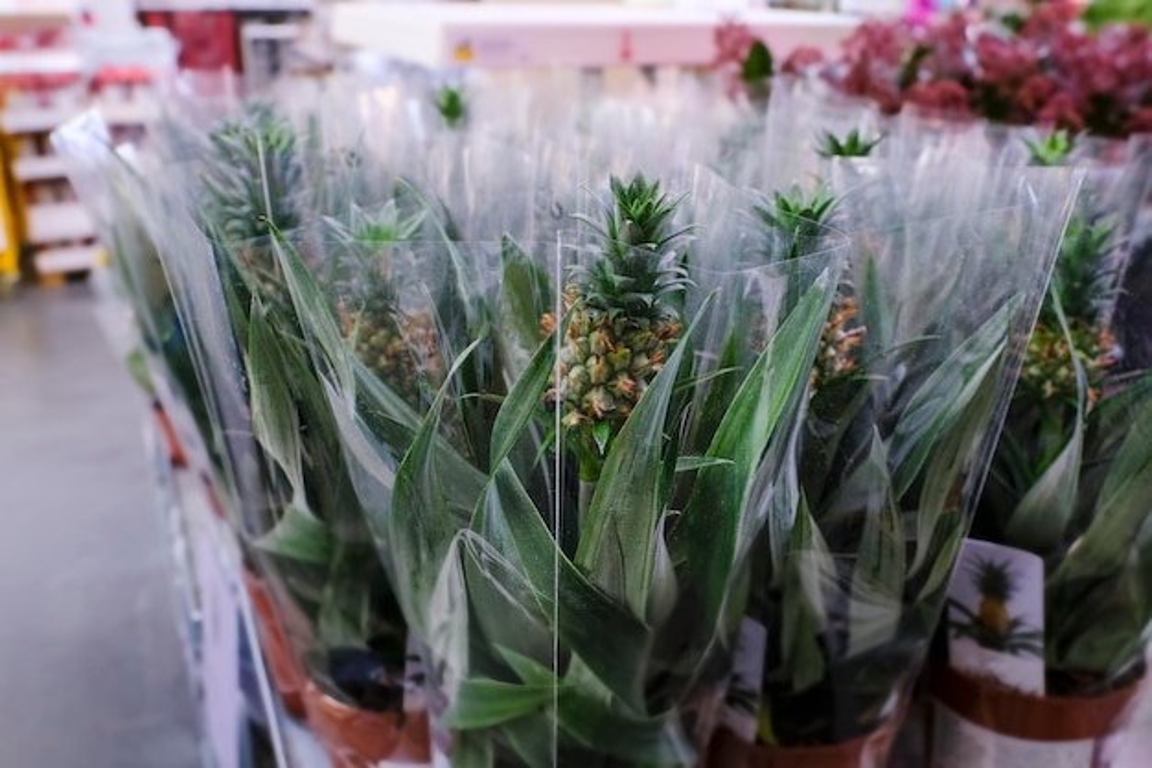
Check whether the width of the pineapple crown leaves near (635, 253) is under 0.03 m. True or false?
false
Please work out how wide the small pineapple fruit near (619, 312) is. (Unit: meters) Leave out the unit.
0.061
How wide must the gripper open to fit around the pineapple label sticker near (998, 616), in meters? Leave out the unit.
0.062
Need the small pineapple fruit near (619, 312)'s length. (Unit: meters) Leave out the unit.
0.145
The small pineapple fruit near (619, 312) or the plastic tag near (746, 680): which one is nearer the camera?
small pineapple fruit
Tell me how long the terracotta pot near (1031, 708) is, end to end. (Unit: meters) Leave out the unit.
0.126
The terracotta pot near (1031, 708) or the pineapple crown leaves near (635, 253): which one is farther away from the camera?
terracotta pot
What's the camera depth reading for the pineapple label sticker near (998, 616), in meters? Leave out the unit.
1.033
